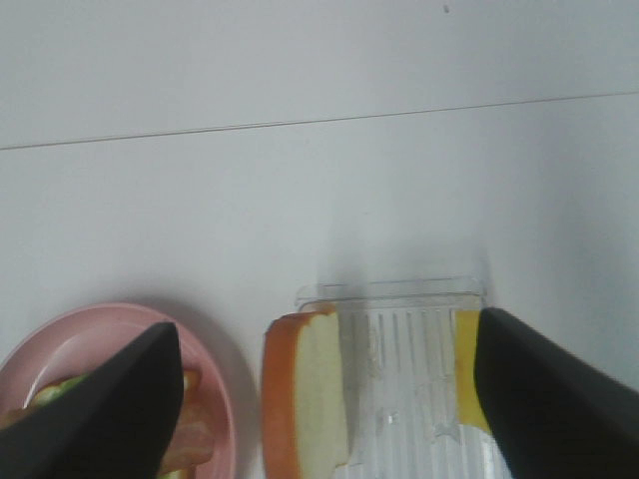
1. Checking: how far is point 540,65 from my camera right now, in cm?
42.8 cm.
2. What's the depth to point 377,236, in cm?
41.3 cm.
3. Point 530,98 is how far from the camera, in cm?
42.3 cm.
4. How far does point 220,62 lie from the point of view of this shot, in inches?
18.1 in.
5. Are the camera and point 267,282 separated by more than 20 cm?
Yes.
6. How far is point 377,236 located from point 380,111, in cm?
11.0 cm.
